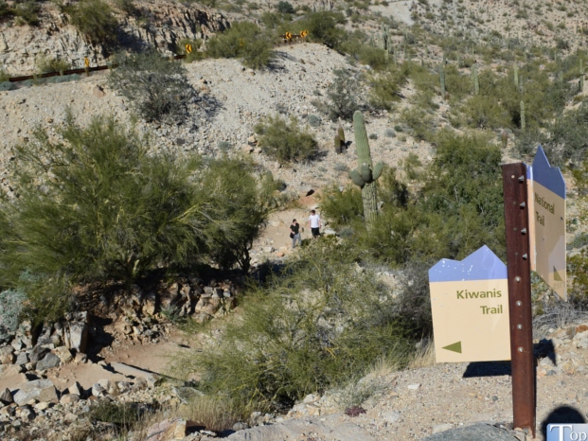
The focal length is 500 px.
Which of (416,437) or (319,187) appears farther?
(319,187)

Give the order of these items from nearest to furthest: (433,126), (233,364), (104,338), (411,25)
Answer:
(233,364) < (104,338) < (433,126) < (411,25)

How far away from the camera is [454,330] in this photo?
14.5 ft

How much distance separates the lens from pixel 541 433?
4.66m

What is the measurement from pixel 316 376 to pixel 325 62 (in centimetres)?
2909

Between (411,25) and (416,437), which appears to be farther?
(411,25)

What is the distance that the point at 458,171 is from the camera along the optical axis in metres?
17.6

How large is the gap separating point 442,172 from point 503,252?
6.88 metres

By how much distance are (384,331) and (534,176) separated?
3.84 meters

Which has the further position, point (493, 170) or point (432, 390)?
point (493, 170)

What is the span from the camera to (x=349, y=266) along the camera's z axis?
8293 mm

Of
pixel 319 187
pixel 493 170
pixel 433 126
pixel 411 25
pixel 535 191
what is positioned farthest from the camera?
pixel 411 25

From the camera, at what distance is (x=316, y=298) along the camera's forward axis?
7.64 meters

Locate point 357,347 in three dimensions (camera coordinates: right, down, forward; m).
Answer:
(0.87, 1.77, 7.01)

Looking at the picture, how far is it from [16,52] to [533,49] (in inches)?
1821

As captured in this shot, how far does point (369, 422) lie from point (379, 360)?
1.63m

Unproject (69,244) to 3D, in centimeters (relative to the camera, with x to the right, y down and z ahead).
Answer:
(-450, 48, 979)

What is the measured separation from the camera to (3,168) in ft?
63.1

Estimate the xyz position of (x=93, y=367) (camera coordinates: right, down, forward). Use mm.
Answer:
(-3693, 2709, 8995)

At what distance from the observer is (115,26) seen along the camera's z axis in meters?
29.2

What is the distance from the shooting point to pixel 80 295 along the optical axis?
1067 cm

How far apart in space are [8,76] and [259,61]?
13.4 meters

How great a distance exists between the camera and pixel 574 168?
21.8 metres
